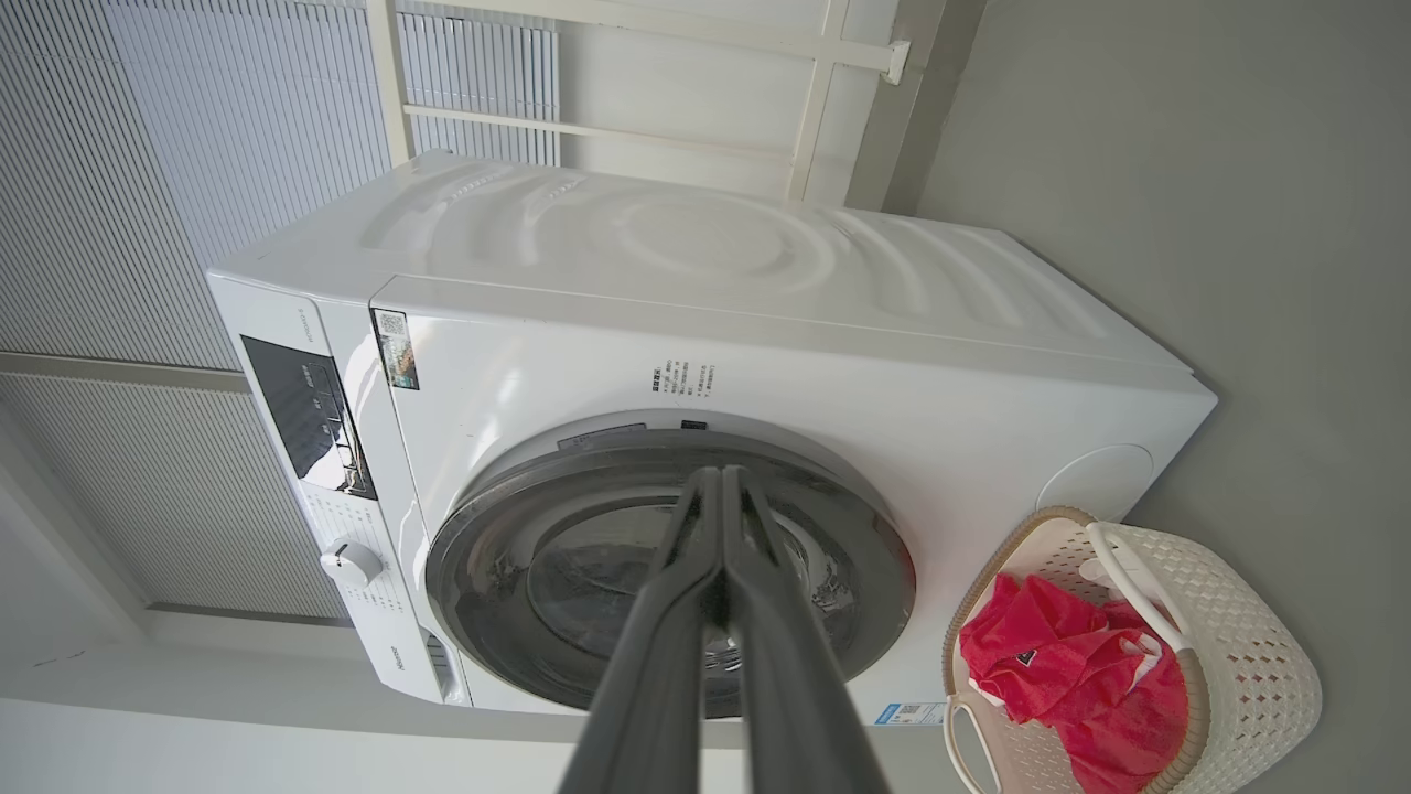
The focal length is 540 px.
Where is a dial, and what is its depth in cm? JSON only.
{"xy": [351, 564], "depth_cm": 51.9}
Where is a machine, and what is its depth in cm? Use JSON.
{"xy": [717, 332], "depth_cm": 41.2}
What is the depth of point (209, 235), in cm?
106.0
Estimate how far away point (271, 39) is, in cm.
88.1
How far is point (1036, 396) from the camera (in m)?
0.430
